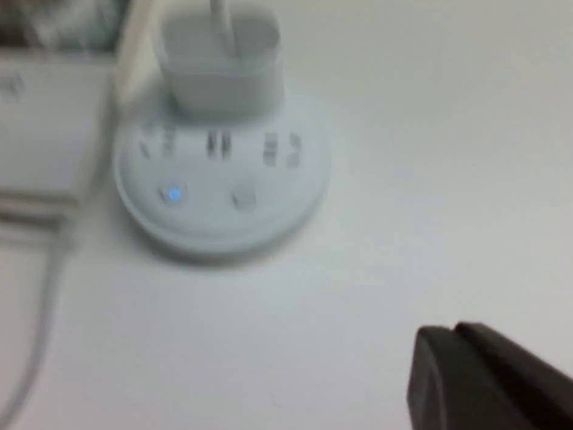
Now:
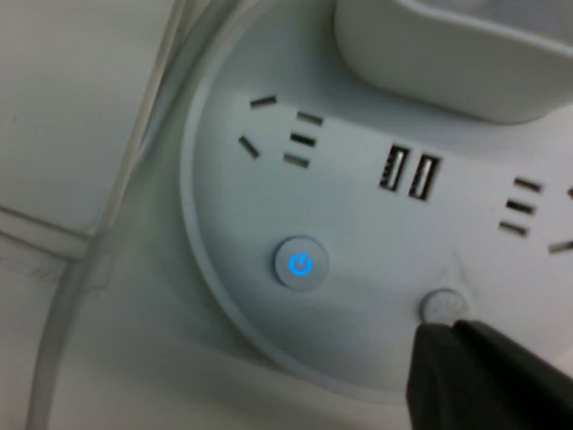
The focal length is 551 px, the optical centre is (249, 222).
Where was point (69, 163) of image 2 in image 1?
[57, 168]
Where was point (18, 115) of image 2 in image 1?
[32, 153]
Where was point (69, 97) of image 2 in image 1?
[55, 141]
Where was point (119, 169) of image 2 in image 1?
[81, 166]
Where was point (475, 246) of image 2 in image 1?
[255, 168]
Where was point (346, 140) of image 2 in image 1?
[187, 137]
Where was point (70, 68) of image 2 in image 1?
[55, 130]
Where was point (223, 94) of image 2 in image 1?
[128, 130]
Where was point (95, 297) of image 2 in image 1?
[78, 257]
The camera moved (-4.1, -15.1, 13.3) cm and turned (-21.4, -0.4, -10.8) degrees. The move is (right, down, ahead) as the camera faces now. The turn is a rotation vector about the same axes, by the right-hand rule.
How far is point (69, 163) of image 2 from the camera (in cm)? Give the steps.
In image 1: (57, 168)
Lens distortion: small
Corrected for the turn = (57, 168) rotated by (21.4, 0.4, 10.8) degrees = (73, -99)
Disparity in y = -99 - 163 = -262 px
Pixels from centre = -99 - 222 = -321 px
Depth = (focal length * move down - pixels from centre * move ahead) / disparity = (551 * (-15.1) - (-321) * 13.3) / (-262) = (-8320.1 - (-4269.3)) / (-262) = -4050.8 / (-262) = 15.5 cm
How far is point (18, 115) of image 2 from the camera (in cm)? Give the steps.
In image 1: (32, 153)
Lens distortion: small
Corrected for the turn = (32, 153) rotated by (21.4, 0.4, 10.8) degrees = (46, -124)
Disparity in y = -124 - 115 = -239 px
Pixels from centre = -124 - 222 = -346 px
Depth = (focal length * move down - pixels from centre * move ahead) / disparity = (551 * (-15.1) - (-346) * 13.3) / (-239) = (-8320.1 - (-4601.8)) / (-239) = -3718.3 / (-239) = 15.6 cm
